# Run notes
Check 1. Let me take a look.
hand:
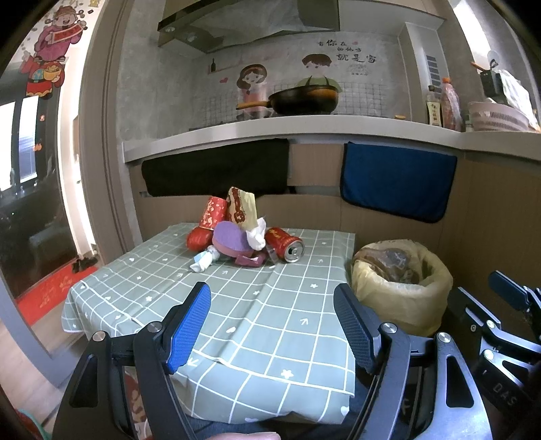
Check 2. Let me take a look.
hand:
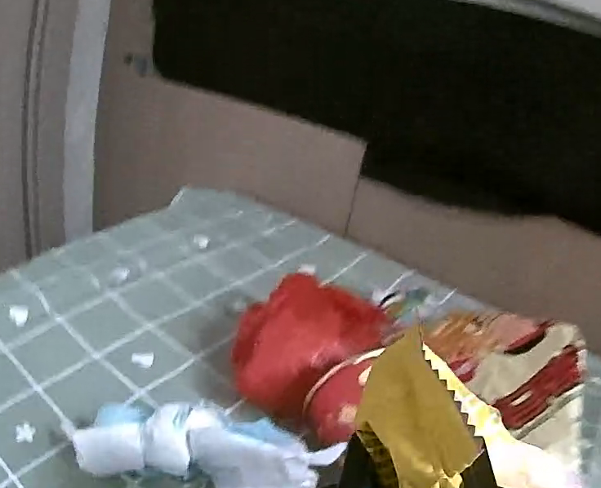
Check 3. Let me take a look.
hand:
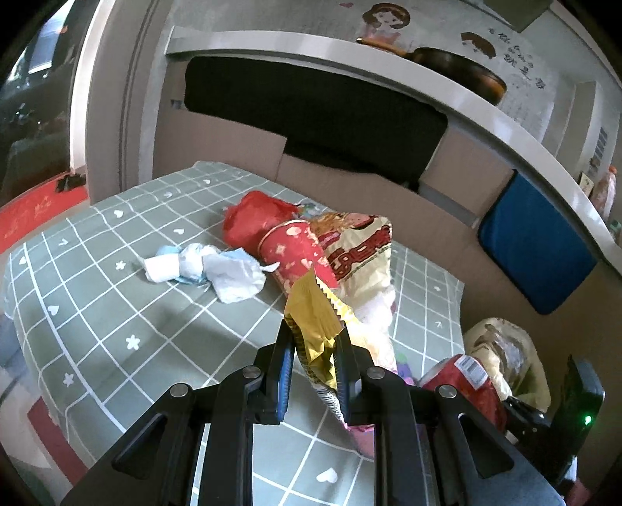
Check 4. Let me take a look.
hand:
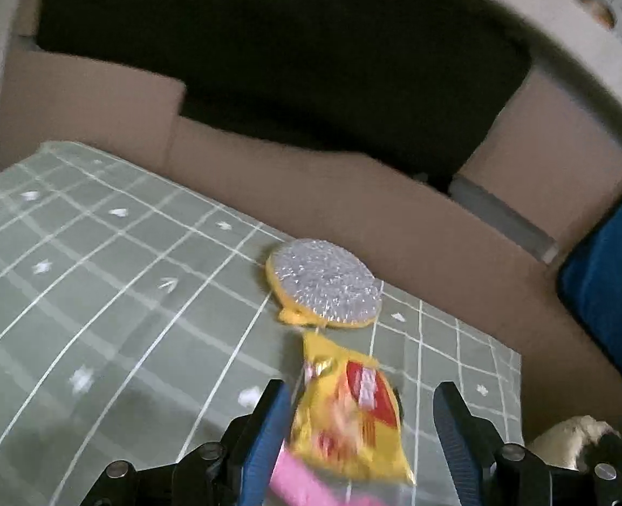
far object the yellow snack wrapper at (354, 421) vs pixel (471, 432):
The yellow snack wrapper at (354, 421).
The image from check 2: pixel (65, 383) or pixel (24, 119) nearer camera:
Pixel (65, 383).
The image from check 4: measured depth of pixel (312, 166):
31 cm.
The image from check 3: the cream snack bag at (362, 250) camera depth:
29 cm.
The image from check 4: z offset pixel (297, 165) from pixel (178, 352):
13 cm.
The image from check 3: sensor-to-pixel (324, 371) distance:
10 cm.
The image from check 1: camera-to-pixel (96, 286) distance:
34 cm.
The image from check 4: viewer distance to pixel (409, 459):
18 cm.
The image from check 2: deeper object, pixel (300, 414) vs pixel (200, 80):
Pixel (200, 80).
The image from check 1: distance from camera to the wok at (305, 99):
68 cm.
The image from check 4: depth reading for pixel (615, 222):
23 cm.
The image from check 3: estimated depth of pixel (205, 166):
47 cm.
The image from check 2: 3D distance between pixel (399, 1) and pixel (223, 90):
25 cm.
